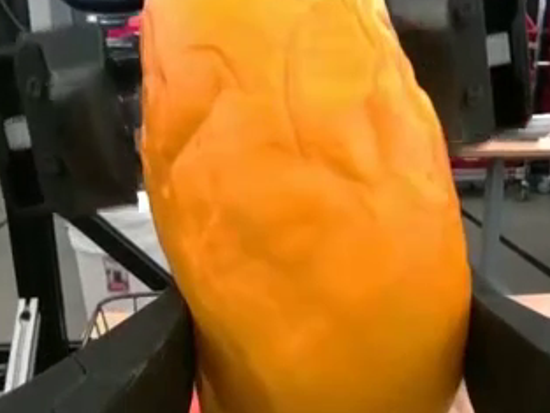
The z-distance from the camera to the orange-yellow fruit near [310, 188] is 0.087 m.
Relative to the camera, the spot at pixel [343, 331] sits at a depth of 0.088 m.
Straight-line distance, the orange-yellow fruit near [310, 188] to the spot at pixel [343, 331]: 0.023 m.
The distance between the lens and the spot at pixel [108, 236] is 0.565 m.
